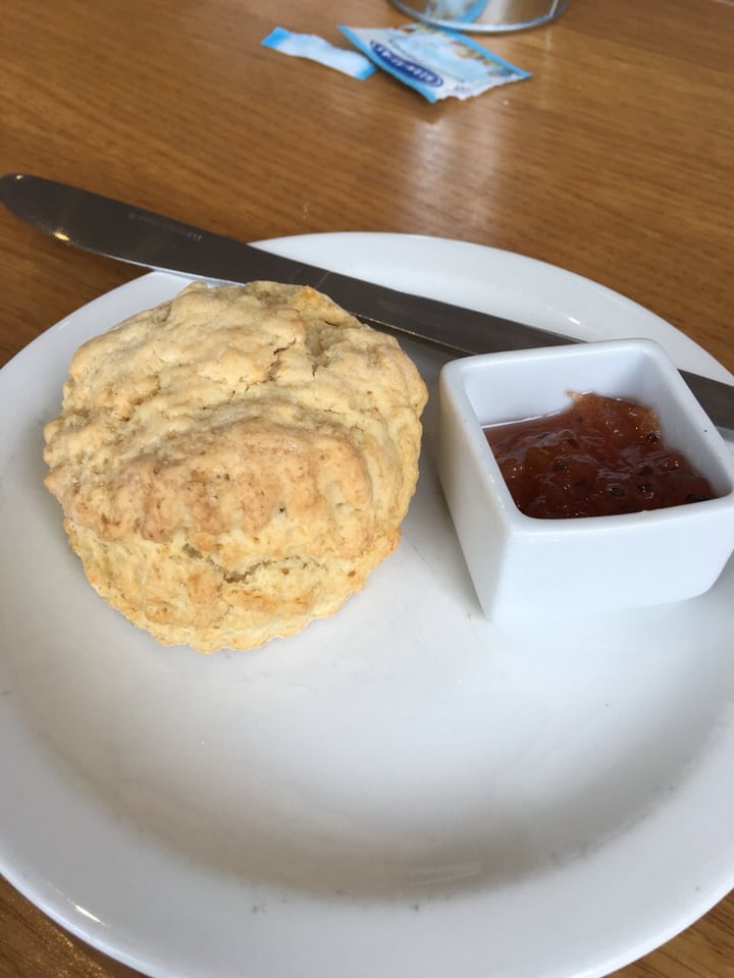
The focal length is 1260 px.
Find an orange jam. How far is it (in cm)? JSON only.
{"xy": [592, 460], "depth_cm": 26.9}
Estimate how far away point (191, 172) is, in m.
0.381
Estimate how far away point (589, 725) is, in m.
0.248
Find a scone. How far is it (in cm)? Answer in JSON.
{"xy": [234, 459], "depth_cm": 23.7}
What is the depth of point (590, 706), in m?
0.251
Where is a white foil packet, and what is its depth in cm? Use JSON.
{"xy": [433, 60], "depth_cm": 43.6}
